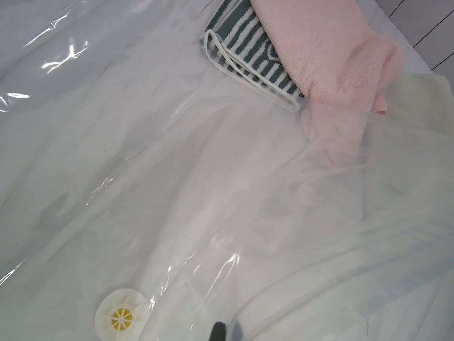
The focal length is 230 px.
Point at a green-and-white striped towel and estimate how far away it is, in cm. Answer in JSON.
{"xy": [238, 48], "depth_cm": 32.7}
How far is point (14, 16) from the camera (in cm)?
28.6
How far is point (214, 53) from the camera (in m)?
0.331
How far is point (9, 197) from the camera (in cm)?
24.3
